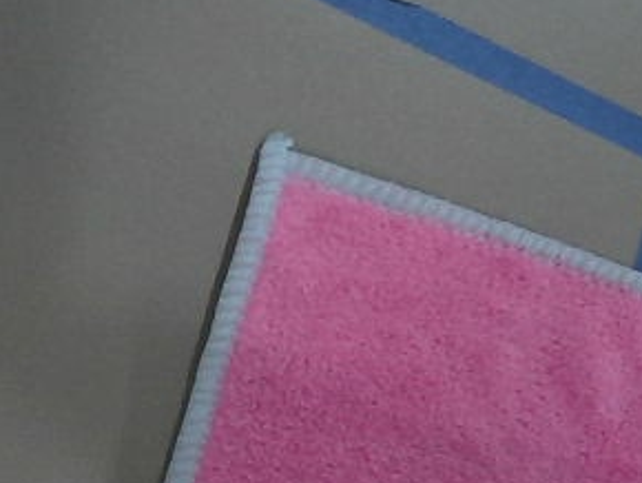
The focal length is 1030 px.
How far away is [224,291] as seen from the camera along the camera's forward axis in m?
0.23

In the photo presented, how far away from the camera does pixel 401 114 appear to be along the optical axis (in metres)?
0.25

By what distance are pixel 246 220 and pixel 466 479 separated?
8.6cm

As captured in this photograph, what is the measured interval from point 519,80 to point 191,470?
128 mm

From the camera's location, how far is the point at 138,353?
228 millimetres

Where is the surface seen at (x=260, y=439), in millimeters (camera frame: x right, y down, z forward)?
(-14, 45, 236)

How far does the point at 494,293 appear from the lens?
0.852 feet

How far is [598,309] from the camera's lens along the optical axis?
10.69 inches

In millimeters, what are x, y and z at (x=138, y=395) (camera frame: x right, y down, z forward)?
(-41, 34, 228)

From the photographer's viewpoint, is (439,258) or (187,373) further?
(439,258)

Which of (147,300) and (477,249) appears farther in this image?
(477,249)

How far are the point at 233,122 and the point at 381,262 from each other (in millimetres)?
49

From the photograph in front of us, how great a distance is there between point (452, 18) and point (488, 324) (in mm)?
77

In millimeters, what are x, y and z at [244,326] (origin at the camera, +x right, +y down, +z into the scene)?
(-17, 19, 235)

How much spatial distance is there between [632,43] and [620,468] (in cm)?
11.4

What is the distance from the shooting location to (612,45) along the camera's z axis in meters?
0.28

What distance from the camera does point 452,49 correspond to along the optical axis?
258mm

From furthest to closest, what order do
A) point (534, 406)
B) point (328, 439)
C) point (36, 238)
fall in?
point (534, 406) > point (328, 439) > point (36, 238)

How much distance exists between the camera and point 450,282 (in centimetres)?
25.5

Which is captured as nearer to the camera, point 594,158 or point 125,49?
point 125,49

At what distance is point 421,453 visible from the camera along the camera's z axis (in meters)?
0.25

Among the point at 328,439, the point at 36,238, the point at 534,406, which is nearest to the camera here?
the point at 36,238

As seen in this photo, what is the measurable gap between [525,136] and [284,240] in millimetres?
73
